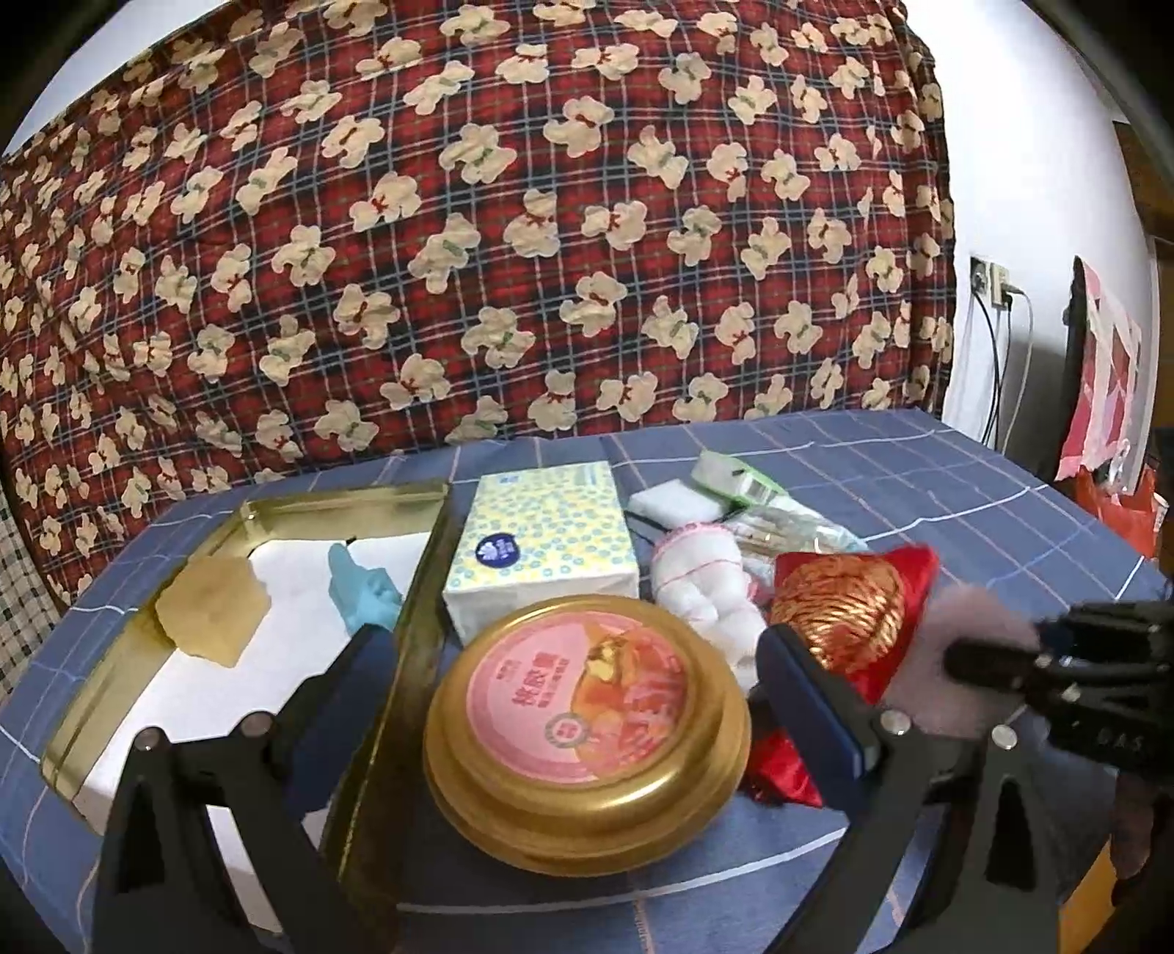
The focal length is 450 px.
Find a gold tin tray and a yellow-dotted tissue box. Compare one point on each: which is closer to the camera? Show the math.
Gold tin tray: at (368, 809), depth: about 10.8 cm
Yellow-dotted tissue box: at (544, 534), depth: about 22.9 cm
Comparison: 10.8 < 22.9
Closer to the camera: gold tin tray
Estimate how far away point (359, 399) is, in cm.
45.3
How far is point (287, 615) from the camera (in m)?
0.245
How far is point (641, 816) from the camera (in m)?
0.104
